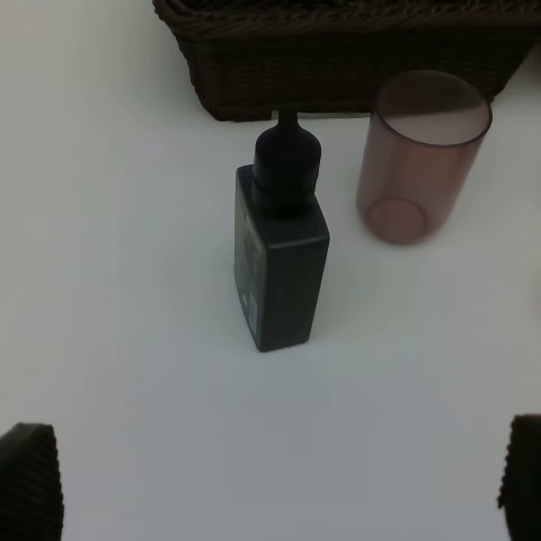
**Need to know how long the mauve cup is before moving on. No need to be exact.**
Roughly 11 centimeters.

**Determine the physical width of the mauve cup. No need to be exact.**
Looks like 6 centimeters.

